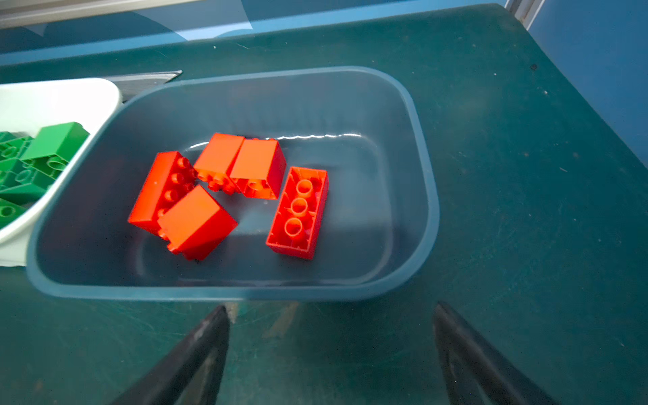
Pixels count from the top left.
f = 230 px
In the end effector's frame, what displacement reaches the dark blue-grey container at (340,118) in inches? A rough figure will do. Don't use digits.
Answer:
right by one inch / up by two inches / forward by six inches
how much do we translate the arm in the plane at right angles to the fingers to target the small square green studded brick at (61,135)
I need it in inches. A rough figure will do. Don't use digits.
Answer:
left by nine inches / up by one inch
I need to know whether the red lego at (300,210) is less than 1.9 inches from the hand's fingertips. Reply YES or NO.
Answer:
NO
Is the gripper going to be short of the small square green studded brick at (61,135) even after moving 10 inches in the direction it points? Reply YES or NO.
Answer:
NO
